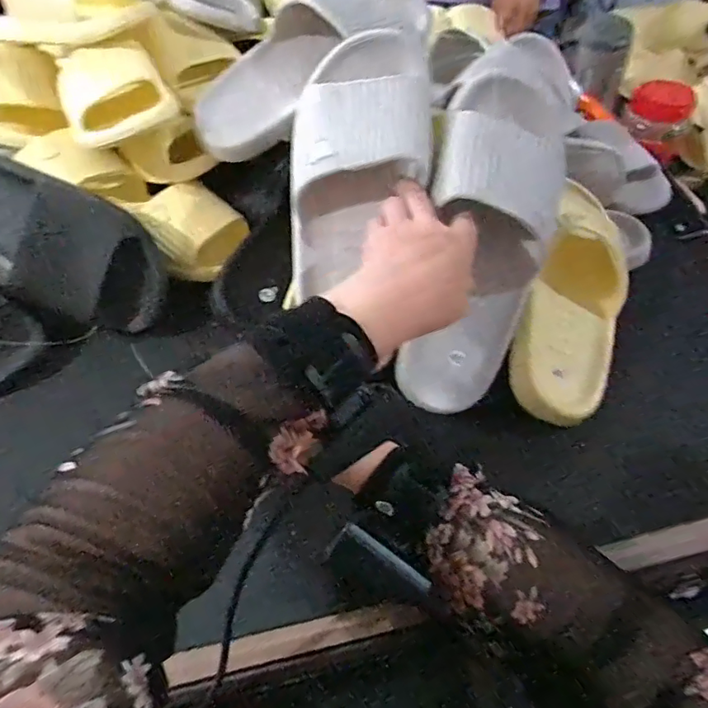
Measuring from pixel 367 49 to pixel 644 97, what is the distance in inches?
21.95

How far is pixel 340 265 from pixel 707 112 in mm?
818

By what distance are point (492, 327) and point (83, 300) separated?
14.57 inches

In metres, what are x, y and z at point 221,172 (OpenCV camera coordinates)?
(-0.146, -0.200, 0.564)

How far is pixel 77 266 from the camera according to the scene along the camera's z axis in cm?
46.6

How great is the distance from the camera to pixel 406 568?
33.7 cm

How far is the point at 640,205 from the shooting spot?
0.705 metres

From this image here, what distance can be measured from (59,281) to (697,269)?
0.754 m

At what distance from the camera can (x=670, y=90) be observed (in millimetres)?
701

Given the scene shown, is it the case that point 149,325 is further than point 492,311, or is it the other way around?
point 149,325

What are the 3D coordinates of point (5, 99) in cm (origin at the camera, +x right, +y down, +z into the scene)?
(-37.9, -27.7, 55.5)

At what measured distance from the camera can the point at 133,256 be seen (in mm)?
467

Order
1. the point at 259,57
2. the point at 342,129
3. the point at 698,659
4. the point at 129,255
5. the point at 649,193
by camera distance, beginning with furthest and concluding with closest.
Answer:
the point at 649,193, the point at 259,57, the point at 129,255, the point at 342,129, the point at 698,659

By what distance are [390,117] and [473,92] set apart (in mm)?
74

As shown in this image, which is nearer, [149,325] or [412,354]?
[412,354]

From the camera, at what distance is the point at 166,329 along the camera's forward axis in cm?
48.5

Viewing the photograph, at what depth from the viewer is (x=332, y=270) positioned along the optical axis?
44.5cm

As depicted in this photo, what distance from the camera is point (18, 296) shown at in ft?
1.528

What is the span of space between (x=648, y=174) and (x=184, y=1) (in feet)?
1.964

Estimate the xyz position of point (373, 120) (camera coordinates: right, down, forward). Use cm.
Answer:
(1.5, -18.7, 40.8)

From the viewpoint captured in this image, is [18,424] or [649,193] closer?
[18,424]

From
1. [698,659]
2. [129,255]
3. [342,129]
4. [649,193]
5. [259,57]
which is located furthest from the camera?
[649,193]

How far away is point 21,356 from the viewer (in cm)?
47.4
